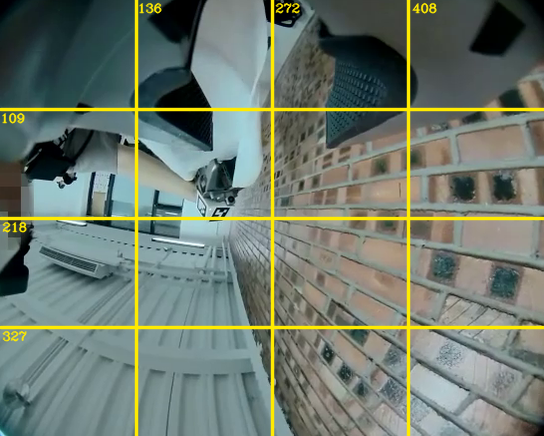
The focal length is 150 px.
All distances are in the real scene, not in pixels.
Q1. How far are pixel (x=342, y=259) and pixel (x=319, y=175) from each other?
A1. roughly 0.290 meters

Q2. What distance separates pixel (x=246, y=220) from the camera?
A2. roughly 1.731 meters

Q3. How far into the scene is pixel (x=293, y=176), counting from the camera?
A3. roughly 0.697 meters

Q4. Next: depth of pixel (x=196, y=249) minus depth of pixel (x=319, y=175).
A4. roughly 3.154 meters

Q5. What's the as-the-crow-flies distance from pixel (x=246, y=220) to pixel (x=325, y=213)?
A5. roughly 1.369 meters

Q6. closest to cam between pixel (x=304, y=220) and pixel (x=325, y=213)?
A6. pixel (x=325, y=213)

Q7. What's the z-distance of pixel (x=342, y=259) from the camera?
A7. roughly 0.347 meters

